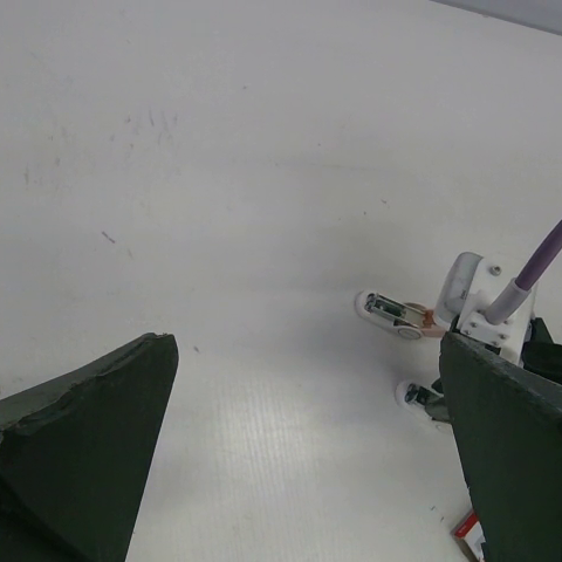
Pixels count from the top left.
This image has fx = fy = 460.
How far does the camera sit from the box at pixel column 466, row 527, in m? Number only.
0.385
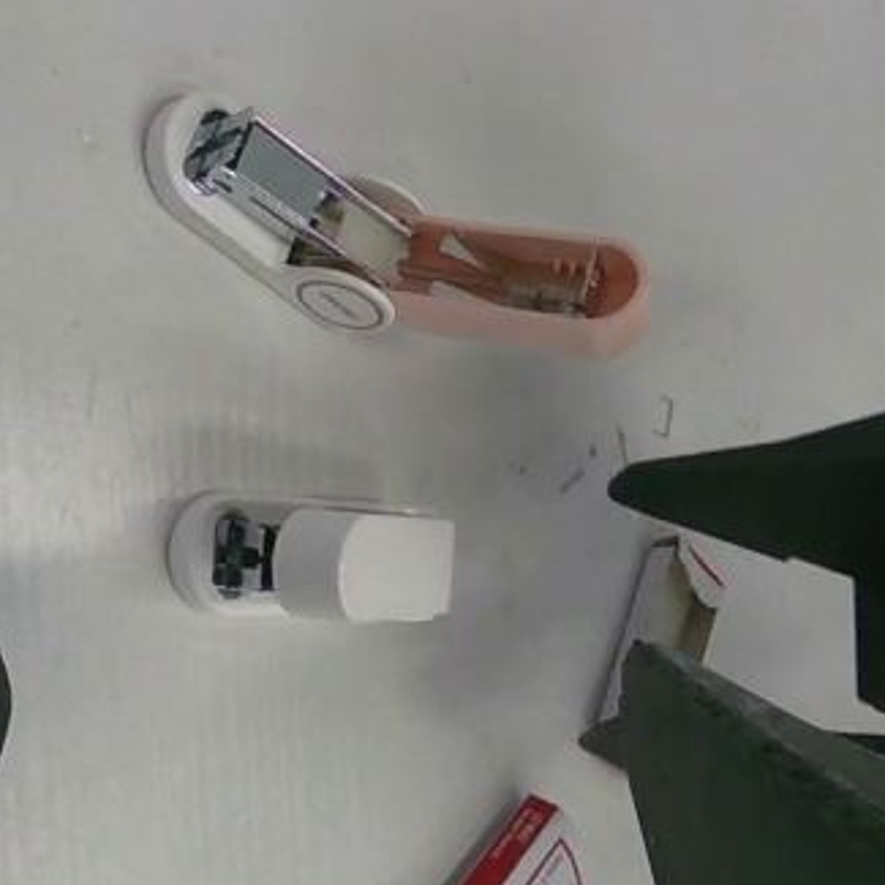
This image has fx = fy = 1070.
How far does the camera sit from the opened stapler at pixel column 390, row 257, in m? Number only.
0.243
